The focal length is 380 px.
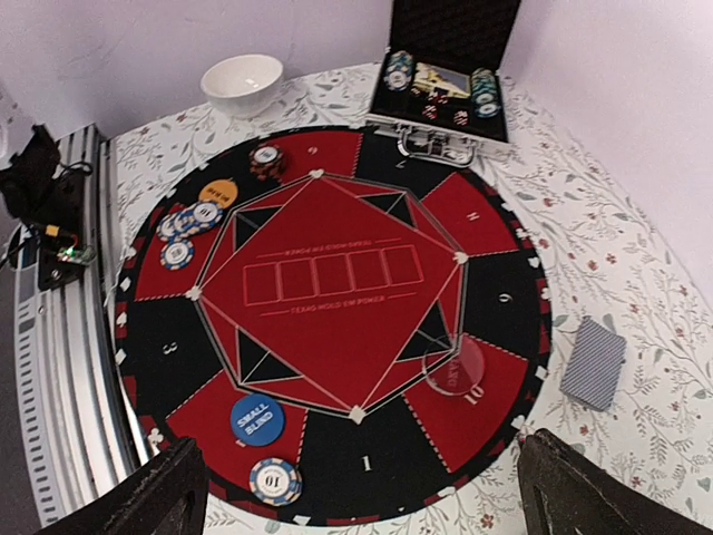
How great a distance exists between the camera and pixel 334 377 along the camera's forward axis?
337mm

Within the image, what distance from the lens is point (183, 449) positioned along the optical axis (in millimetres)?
86

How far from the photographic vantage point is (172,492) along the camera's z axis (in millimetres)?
75

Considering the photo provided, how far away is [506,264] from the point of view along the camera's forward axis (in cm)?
41.0

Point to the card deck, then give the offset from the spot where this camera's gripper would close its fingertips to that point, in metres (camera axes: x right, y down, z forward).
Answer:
(593, 363), offset (0.240, 0.049, 0.236)

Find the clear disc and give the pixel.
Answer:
[455,366]

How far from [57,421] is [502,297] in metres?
0.496

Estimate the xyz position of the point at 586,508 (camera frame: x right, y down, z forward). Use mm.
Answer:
(50, 53, 60)

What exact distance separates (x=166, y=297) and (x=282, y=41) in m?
0.474

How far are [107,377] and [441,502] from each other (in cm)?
34.4

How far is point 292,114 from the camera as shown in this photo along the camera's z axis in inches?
20.72

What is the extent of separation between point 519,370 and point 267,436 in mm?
249

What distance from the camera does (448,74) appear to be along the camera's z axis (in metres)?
0.564

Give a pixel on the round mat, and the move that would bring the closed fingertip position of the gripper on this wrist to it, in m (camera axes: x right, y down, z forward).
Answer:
[167,334], offset (-0.193, 0.018, 0.252)

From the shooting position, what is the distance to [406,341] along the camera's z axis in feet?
1.176

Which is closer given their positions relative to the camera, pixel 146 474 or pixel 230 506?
pixel 146 474

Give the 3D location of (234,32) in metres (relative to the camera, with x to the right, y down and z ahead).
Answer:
(-0.202, -0.380, 0.519)

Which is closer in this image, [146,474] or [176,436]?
[146,474]

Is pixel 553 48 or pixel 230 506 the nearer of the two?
pixel 230 506

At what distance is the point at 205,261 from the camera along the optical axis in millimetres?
390
